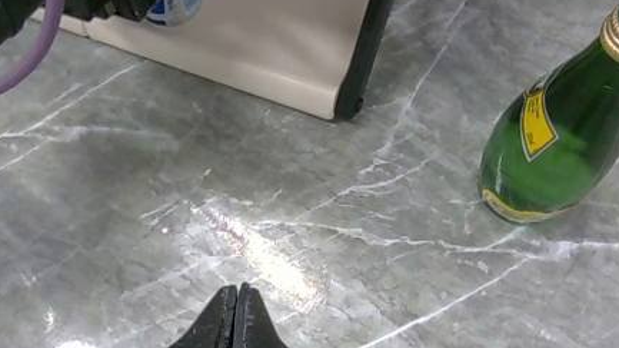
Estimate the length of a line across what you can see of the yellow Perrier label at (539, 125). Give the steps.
Actual size ≈ 3.8 cm
Opposite edges: (538, 82), (540, 154)
Apparent size = √((540 − 538)² + (154 − 82)²) = 72 px
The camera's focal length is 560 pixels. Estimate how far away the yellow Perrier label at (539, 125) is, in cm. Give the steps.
Distance from the camera = focal length × actual size / apparent size = 560 × 3.8 / 72 = 29.6 cm
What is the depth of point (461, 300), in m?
0.383
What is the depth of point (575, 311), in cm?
37.0
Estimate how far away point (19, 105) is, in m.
0.486
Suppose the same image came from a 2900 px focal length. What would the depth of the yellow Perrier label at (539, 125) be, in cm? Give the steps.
Distance from the camera = focal length × actual size / apparent size = 2900 × 3.8 / 72 = 153.1 cm
